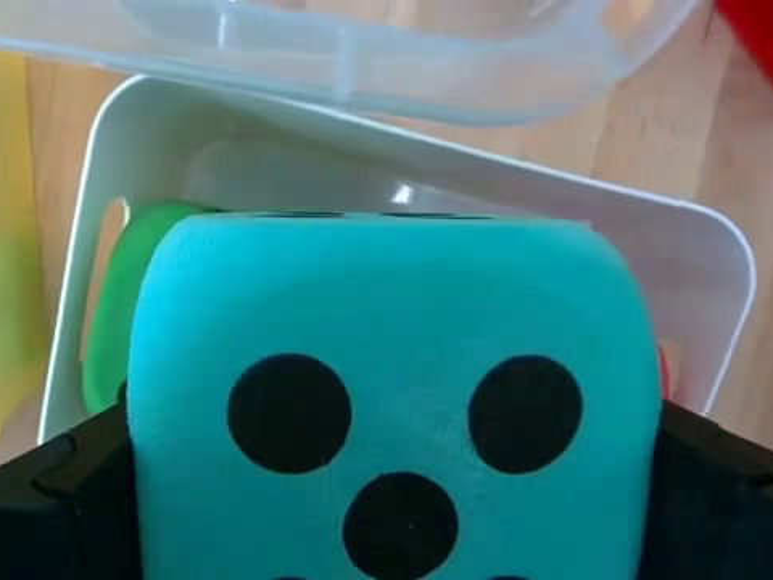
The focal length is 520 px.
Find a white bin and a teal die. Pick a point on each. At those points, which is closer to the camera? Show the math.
White bin: at (706, 268), depth ≈ 16.0 cm
Teal die: at (388, 403), depth ≈ 6.9 cm
Comparison: 6.9 < 16.0
Answer: teal die
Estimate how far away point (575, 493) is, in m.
0.071
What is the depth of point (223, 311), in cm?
6.7
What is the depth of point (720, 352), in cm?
15.4
